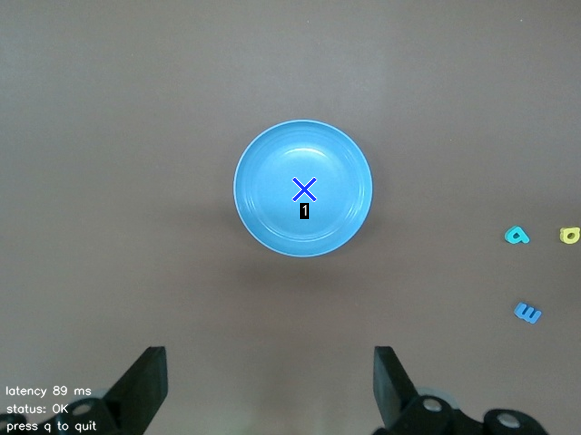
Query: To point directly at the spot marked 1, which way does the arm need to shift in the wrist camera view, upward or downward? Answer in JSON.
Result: {"result": "up"}
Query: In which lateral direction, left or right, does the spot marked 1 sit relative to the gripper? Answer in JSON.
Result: {"result": "right"}
